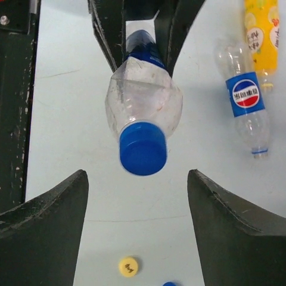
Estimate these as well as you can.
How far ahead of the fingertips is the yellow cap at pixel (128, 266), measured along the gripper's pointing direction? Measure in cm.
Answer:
3 centimeters
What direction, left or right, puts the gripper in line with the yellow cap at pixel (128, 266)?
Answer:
Left
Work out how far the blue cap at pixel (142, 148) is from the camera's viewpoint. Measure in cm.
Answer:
15 centimeters
